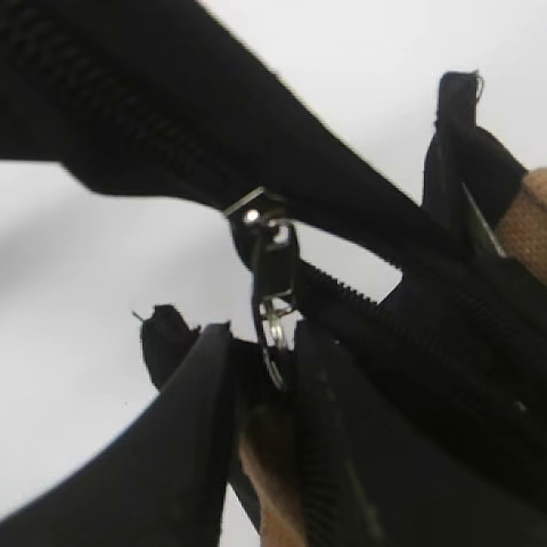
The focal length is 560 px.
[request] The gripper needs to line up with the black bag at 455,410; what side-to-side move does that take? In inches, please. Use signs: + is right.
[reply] +1.5
